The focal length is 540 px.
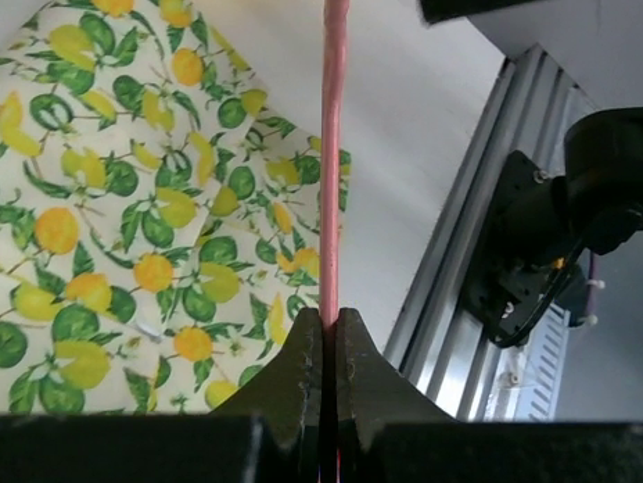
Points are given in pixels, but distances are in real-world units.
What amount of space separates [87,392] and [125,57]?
174 millimetres

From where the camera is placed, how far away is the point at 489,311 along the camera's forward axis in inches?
16.29

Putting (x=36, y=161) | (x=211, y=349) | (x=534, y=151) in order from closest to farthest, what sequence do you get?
1. (x=36, y=161)
2. (x=211, y=349)
3. (x=534, y=151)

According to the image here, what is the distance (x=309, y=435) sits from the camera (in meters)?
0.068

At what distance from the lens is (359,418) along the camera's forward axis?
75mm

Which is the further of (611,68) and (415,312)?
(611,68)

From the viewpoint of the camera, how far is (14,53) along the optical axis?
263 mm

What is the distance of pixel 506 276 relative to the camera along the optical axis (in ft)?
1.398

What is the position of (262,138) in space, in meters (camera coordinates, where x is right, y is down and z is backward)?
(-0.039, -0.071, -0.370)

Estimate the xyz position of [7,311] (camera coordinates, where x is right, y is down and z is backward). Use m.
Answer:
(-0.133, 0.030, -0.230)

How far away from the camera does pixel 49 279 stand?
24.5 cm

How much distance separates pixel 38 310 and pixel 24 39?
13.3cm

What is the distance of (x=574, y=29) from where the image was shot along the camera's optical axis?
24.61 inches

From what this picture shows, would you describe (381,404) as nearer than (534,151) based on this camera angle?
Yes

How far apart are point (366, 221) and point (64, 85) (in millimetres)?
217

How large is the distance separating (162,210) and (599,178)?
280mm

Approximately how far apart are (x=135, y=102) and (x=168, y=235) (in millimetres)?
74

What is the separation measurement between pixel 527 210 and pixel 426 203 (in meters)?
0.083

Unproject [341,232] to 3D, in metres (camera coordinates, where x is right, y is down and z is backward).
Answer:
(0.015, -0.007, -0.384)

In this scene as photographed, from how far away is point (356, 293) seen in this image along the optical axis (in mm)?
370

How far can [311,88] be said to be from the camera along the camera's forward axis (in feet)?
1.397

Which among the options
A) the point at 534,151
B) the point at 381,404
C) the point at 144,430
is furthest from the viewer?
the point at 534,151

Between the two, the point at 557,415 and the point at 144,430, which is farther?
the point at 557,415
